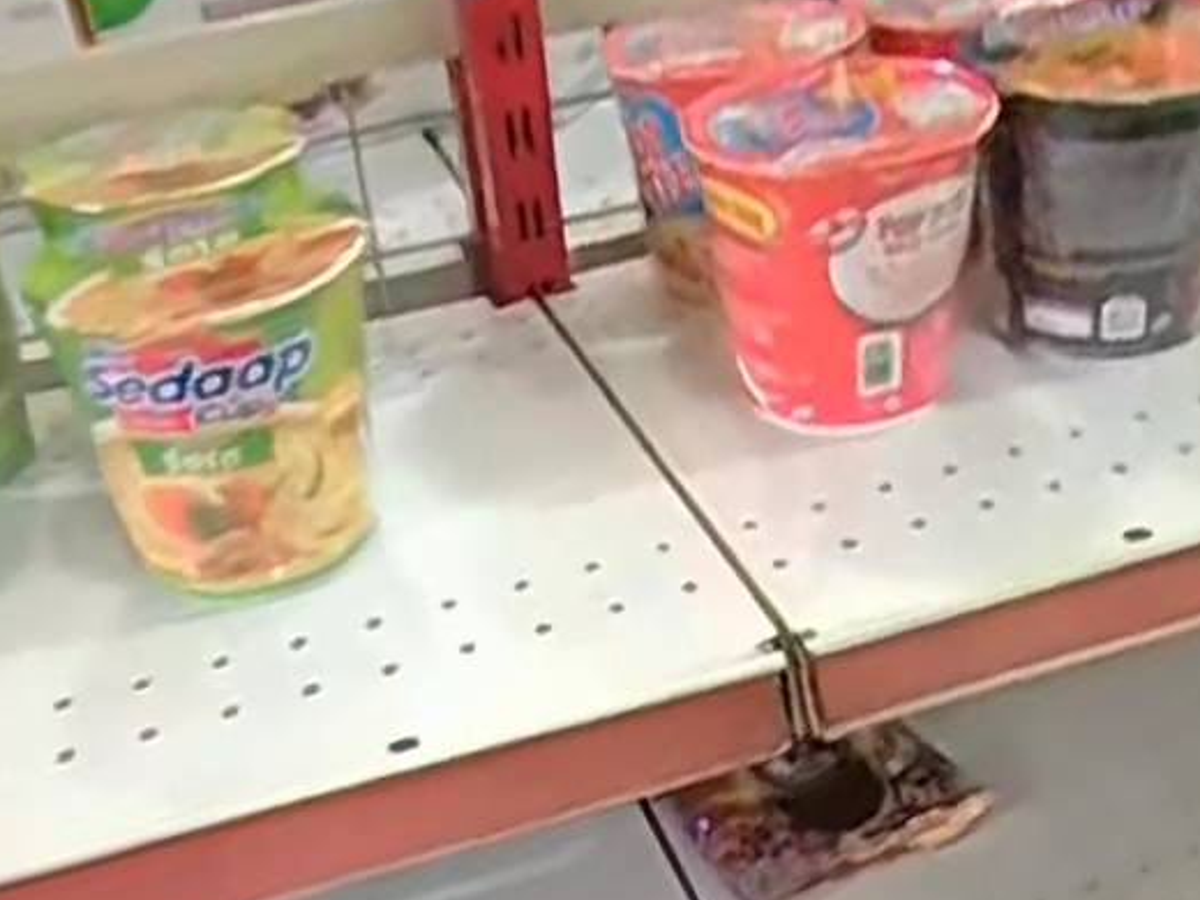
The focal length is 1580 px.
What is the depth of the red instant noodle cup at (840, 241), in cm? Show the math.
Edges: (840, 56), (840, 434)
True span: about 13.8 cm
Span in the image = 434 - 56 = 378 px
Distance from the camera = focal length * true span / span in the image = 1580 * 13.8 / 378 = 57.7 cm
